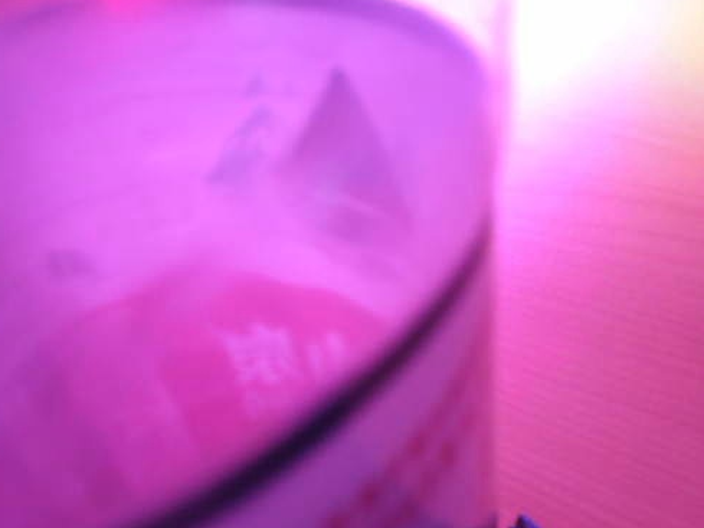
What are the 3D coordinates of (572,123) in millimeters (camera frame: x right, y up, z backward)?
(92, 59, -279)

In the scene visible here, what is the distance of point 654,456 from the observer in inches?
6.50

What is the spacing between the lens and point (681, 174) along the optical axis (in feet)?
0.81

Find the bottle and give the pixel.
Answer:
(184,302)

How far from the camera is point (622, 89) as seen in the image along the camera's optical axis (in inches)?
11.50

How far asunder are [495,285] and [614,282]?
0.04m

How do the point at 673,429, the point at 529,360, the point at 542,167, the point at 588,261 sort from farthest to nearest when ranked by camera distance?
the point at 542,167 → the point at 588,261 → the point at 529,360 → the point at 673,429

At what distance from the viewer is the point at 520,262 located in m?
0.22

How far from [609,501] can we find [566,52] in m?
0.23

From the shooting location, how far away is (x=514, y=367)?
19.0 centimetres

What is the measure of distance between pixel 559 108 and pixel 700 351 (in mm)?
136

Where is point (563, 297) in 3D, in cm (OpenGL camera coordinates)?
(6.7, -1.0, -20.8)

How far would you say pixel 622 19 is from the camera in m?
0.34

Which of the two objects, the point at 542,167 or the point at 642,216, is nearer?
the point at 642,216

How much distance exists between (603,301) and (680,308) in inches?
0.84

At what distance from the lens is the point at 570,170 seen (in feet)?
0.84

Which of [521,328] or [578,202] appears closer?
[521,328]

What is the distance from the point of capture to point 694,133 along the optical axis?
0.26 metres
